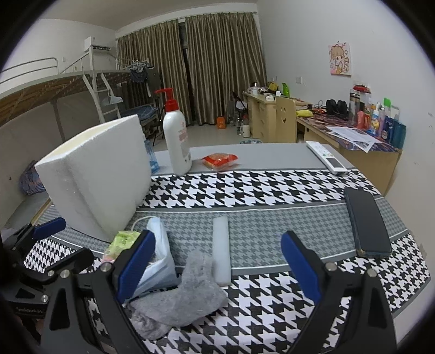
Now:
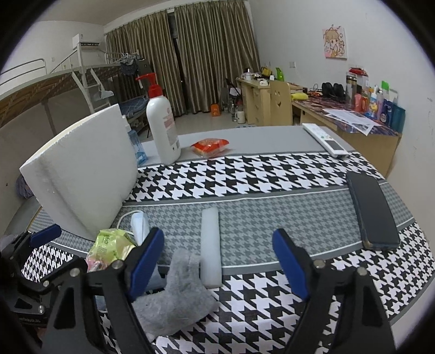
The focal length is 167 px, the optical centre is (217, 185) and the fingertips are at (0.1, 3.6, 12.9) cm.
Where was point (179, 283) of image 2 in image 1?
[194, 280]
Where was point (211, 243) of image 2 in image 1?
[221, 248]
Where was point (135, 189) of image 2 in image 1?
[148, 196]
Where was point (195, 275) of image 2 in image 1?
[208, 273]
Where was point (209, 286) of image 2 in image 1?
[220, 284]
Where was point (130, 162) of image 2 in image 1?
[145, 171]
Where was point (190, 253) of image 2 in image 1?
[204, 254]
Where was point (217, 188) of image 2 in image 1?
[226, 199]
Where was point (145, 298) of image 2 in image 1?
[159, 294]
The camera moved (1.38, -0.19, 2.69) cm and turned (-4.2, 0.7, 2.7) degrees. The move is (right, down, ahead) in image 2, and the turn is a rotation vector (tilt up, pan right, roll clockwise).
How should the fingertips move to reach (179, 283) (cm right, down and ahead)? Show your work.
Match in image 1: (194, 280)
Lens distortion: too large to triangulate
Depth ~ 13.1 cm
Right of the camera ~ -3.5 cm
Down from the camera ~ 8.9 cm
From the fingertips = (right, down, depth) - fingertips = (-3.5, 8.9, 13.1) - (0.1, 3.6, 12.9) = (-3.6, 5.3, 0.2) cm
Would closing now pinch that exact spot? no
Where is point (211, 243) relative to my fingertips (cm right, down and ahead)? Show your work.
Match in image 1: (221, 248)
Lens distortion: too large to triangulate
Depth ~ 18.5 cm
Right of the camera ~ -0.7 cm
Down from the camera ~ 6.7 cm
From the fingertips = (right, down, depth) - fingertips = (-0.7, 6.7, 18.5) - (0.1, 3.6, 12.9) = (-0.8, 3.1, 5.6) cm
Would closing now pinch that exact spot? no
